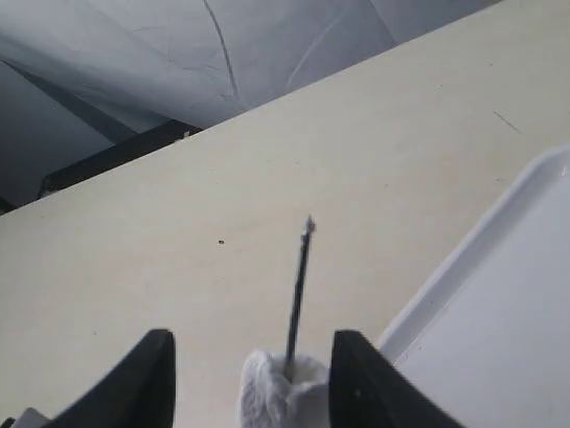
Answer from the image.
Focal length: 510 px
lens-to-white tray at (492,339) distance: 31.7cm.
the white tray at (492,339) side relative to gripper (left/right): Right.
